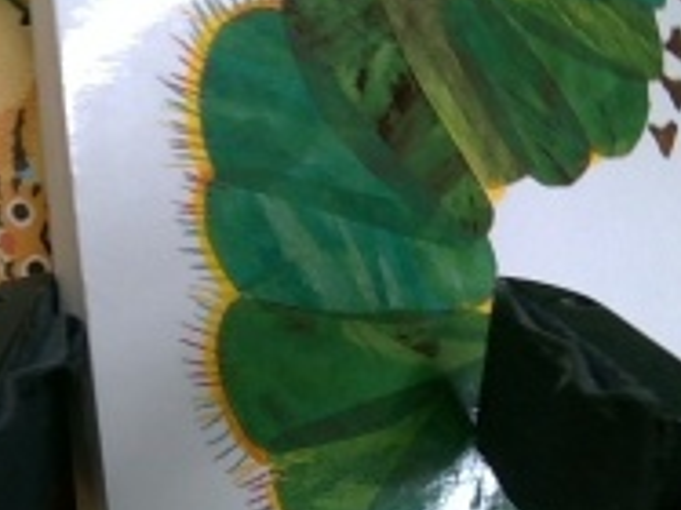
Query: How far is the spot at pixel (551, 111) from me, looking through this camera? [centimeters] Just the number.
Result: 12.2
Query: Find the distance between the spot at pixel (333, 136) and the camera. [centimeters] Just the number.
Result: 9.8
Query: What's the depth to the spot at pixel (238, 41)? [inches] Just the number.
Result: 3.7
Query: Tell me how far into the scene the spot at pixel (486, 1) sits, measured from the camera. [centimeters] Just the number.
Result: 11.9
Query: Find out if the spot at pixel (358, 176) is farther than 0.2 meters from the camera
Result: no
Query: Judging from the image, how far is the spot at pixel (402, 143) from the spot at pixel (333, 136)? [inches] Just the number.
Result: 0.4
